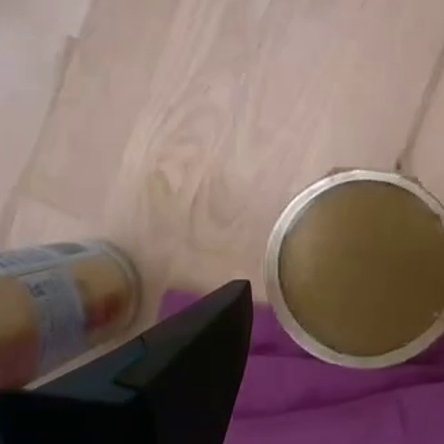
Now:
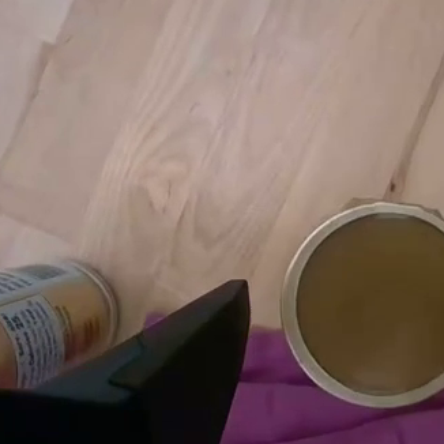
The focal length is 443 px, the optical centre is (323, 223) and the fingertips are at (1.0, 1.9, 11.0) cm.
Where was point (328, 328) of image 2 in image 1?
[310, 291]
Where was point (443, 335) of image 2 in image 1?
[422, 299]
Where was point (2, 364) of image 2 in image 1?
[24, 327]
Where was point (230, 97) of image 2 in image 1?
[239, 83]
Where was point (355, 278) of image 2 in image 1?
[335, 243]
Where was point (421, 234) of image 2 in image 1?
[399, 201]
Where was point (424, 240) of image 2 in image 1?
[402, 207]
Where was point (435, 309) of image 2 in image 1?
[413, 274]
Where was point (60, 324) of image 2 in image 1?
[81, 295]
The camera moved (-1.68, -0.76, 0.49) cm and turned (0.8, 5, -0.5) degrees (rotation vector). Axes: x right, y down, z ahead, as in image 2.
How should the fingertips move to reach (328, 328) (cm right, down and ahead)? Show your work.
In image 1: (310, 291)
Lens distortion: small
Corrected for the turn = (310, 291) rotated by (-0.8, -5, 0.5) degrees = (270, 298)
Disparity in x = 270 - 328 = -58 px
Pixels from centre = 270 - 323 = -53 px
Depth = (focal length * move right - pixels from centre * move ahead) / disparity = (443 * (-1.68) - (-53) * 0.49) / (-58) = (-744.24 - (-25.97)) / (-58) = -718.27 / (-58) = 12.4 cm
Right of the camera = (x - centre x) * depth / focal length = (328 - 323) * 12.4 / 443 = 0.1 cm
Down from the camera = (y - centre y) * depth / focal length = (328 - 223) * 12.4 / 443 = 2.9 cm
From the fingertips = (right, down, depth) - fingertips = (0.1, 2.9, 12.4) - (1.0, 1.9, 11.0) = (-0.9, 1.0, 1.4) cm
Between the fingers? maybe
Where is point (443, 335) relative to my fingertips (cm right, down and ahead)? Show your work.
In image 1: (422, 299)
Lens distortion: small
Corrected for the turn = (422, 299) rotated by (-0.8, -5, 0.5) degrees = (382, 305)
Disparity in x = 382 - 443 = -61 px
Pixels from centre = 382 - 323 = 59 px
Depth = (focal length * move right - pixels from centre * move ahead) / disparity = (443 * (-1.68) - 59 * 0.49) / (-61) = (-744.24 - 28.91) / (-61) = -773.15 / (-61) = 12.7 cm
Right of the camera = (x - centre x) * depth / focal length = (443 - 323) * 12.7 / 443 = 3.4 cm
Down from the camera = (y - centre y) * depth / focal length = (335 - 223) * 12.7 / 443 = 3.2 cm
From the fingertips = (right, down, depth) - fingertips = (3.4, 3.2, 12.7) - (1.0, 1.9, 11.0) = (2.4, 1.3, 1.7) cm
Between the fingers? no
